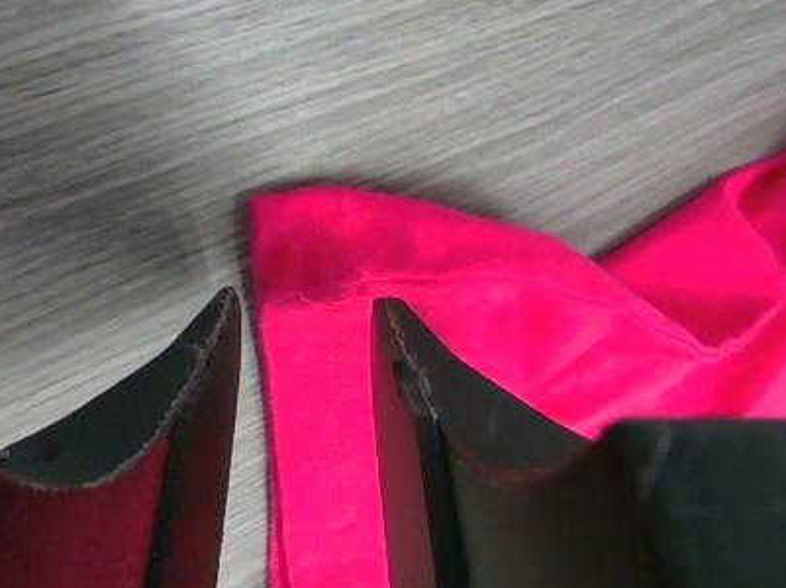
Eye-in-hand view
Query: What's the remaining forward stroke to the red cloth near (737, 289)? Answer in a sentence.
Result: Only counting the approach direction, the red cloth near (737, 289) is forward of the fingertip plane by 4.7 centimeters.
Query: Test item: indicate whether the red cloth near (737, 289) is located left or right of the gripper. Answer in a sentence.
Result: Horizontally, the red cloth near (737, 289) is offset from the gripper to the right.
